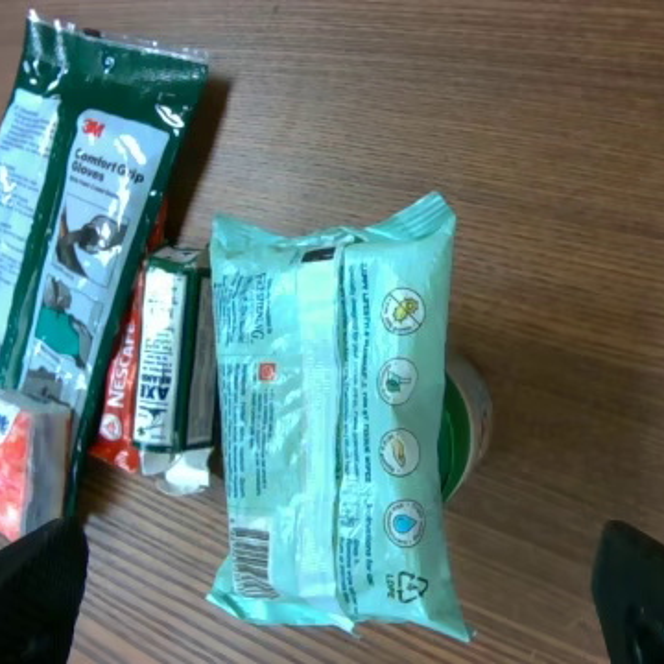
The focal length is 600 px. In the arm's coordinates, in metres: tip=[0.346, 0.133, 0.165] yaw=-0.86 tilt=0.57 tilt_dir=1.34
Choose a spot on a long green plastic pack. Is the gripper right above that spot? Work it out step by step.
Long green plastic pack: at (71, 242)
Going straight down, the gripper lands at: (434, 465)
Offset right in the image ~ -0.218 m
Offset up in the image ~ 0.087 m
Image right, in the arm's axes = (cos(yaw), sin(yaw)) = (cos(-0.86), sin(-0.86)) = (0.652, -0.758)
Image up, in the arm's axes = (-sin(yaw), cos(yaw)) = (0.758, 0.652)
Move = offset right * image right + offset up * image up = -0.218 * (0.652, -0.758) + 0.087 * (0.758, 0.652) = (-0.076, 0.222) m
Goal = tip + move = (0.346, 0.133) + (-0.076, 0.222) = (0.270, 0.355) m
Length of the move = sqrt((-0.076)**2 + 0.222**2) = 0.235 m
Lined up (within 0.02 m)? 0.235 >= 0.02, so no
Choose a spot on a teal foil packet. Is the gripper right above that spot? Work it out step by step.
Teal foil packet: at (336, 425)
Going straight down, the gripper lands at: (434, 465)
Offset right in the image ~ -0.027 m
Offset up in the image ~ 0.010 m
Image right, in the arm's axes = (cos(yaw), sin(yaw)) = (cos(-0.86), sin(-0.86)) = (0.652, -0.758)
Image up, in the arm's axes = (-sin(yaw), cos(yaw)) = (0.758, 0.652)
Move = offset right * image right + offset up * image up = -0.027 * (0.652, -0.758) + 0.010 * (0.758, 0.652) = (-0.010, 0.027) m
Goal = tip + move = (0.346, 0.133) + (-0.010, 0.027) = (0.336, 0.160) m
Length of the move = sqrt((-0.010)**2 + 0.027**2) = 0.029 m
Lined up (within 0.02 m)? 0.029 >= 0.02, so no
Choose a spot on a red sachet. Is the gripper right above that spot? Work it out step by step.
Red sachet: at (128, 386)
Going straight down, the gripper lands at: (434, 465)
Offset right in the image ~ -0.182 m
Offset up in the image ~ 0.010 m
Image right, in the arm's axes = (cos(yaw), sin(yaw)) = (cos(-0.86), sin(-0.86)) = (0.652, -0.758)
Image up, in the arm's axes = (-sin(yaw), cos(yaw)) = (0.758, 0.652)
Move = offset right * image right + offset up * image up = -0.182 * (0.652, -0.758) + 0.010 * (0.758, 0.652) = (-0.111, 0.144) m
Goal = tip + move = (0.346, 0.133) + (-0.111, 0.144) = (0.235, 0.277) m
Length of the move = sqrt((-0.111)**2 + 0.144**2) = 0.182 m
Lined up (within 0.02 m)? 0.182 >= 0.02, so no
